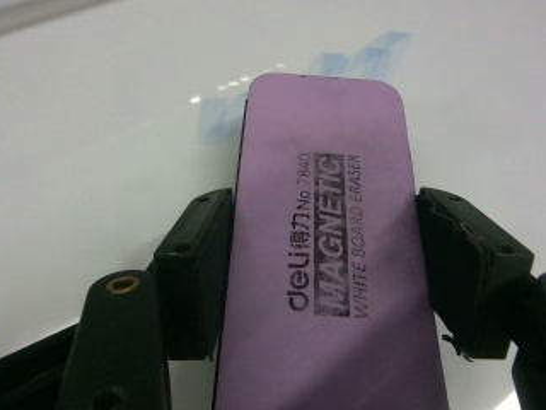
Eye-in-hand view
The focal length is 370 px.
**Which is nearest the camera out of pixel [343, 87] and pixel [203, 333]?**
pixel [203, 333]

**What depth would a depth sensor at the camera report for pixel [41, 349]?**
roughly 6.5 centimeters

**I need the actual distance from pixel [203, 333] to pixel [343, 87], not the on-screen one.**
roughly 7.8 centimeters

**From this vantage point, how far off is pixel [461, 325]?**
roughly 7.1 centimeters

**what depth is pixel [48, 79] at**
roughly 15.8 centimeters

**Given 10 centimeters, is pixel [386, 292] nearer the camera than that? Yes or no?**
yes

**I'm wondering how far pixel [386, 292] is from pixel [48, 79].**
roughly 15.8 centimeters

